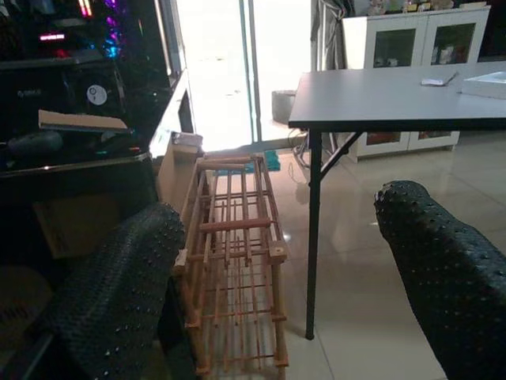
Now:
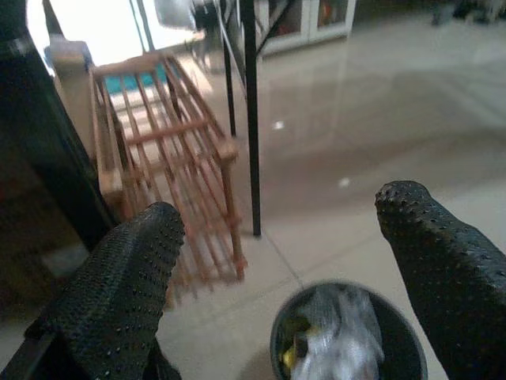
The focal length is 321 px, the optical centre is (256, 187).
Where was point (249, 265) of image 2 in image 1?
[293, 366]
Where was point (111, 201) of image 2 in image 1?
[175, 273]
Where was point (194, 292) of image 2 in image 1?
[233, 377]
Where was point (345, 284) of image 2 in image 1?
out of view
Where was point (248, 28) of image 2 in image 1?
[315, 153]
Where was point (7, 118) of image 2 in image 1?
[120, 201]
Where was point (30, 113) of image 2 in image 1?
[135, 200]
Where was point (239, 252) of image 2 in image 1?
[281, 350]
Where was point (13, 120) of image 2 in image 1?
[123, 203]
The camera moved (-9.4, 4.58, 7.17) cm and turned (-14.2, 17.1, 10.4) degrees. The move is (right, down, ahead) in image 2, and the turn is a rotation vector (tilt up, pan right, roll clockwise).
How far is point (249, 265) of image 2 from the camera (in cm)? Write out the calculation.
In image 1: (293, 366)
Lens distortion: small
Corrected for the turn = (293, 366) rotated by (14.2, -17.1, -10.4) degrees = (220, 272)
Parallax in x = 220 − 249 = -29 px
Pixels from centre = 220 − 256 = -36 px
Depth = (focal length × move right − pixels from centre × move ahead) ÷ parallax = (321 × (-9.4) − (-36) × 7.17) ÷ (-29) = (-3017.4 − (-258.12)) ÷ (-29) = -2759.28 ÷ (-29) = 95.1 cm
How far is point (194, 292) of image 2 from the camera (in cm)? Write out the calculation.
In image 1: (233, 377)
Lens distortion: small
Corrected for the turn = (233, 377) rotated by (14.2, -17.1, -10.4) degrees = (167, 297)
Parallax in x = 167 − 194 = -27 px
Pixels from centre = 167 − 256 = -89 px
Depth = (focal length × move right − pixels from centre × move ahead) ÷ parallax = (321 × (-9.4) − (-89) × 7.17) ÷ (-27) = (-3017.4 − (-638.13)) ÷ (-27) = -2379.27 ÷ (-27) = 88.1 cm
